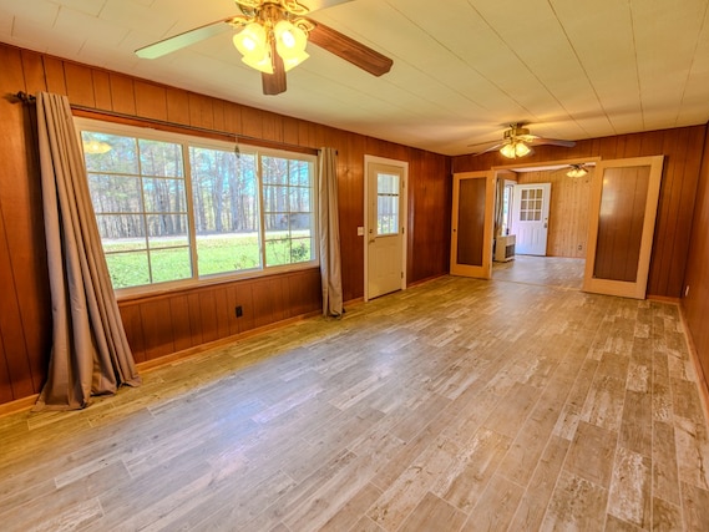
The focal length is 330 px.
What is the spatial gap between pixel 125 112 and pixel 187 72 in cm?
58

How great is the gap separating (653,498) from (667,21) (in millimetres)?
2499

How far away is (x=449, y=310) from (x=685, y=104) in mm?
3221

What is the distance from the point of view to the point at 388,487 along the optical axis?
5.33 ft

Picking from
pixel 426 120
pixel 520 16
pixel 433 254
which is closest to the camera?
pixel 520 16

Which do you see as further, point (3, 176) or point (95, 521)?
point (3, 176)

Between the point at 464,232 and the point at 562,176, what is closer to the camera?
the point at 464,232

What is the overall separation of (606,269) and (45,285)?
6584 millimetres

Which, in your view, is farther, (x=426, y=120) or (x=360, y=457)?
(x=426, y=120)

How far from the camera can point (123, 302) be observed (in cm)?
269

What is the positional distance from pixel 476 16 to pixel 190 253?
9.36 ft

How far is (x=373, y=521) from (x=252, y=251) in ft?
9.10

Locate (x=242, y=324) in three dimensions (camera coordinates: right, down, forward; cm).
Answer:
(-118, 62, 351)

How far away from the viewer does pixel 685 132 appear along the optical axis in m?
4.25

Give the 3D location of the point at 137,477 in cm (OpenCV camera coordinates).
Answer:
(-112, 109, 172)

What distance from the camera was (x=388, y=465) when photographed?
1768mm

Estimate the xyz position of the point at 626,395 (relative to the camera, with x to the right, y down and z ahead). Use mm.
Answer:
(1968, 937, 2374)

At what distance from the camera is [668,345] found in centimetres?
319

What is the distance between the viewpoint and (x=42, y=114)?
85.4 inches

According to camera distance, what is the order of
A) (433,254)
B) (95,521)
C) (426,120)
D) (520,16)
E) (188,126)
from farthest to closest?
(433,254)
(426,120)
(188,126)
(520,16)
(95,521)

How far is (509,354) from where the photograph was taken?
3.06 meters

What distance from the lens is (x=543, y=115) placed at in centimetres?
363

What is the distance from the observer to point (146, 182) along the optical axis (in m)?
2.79
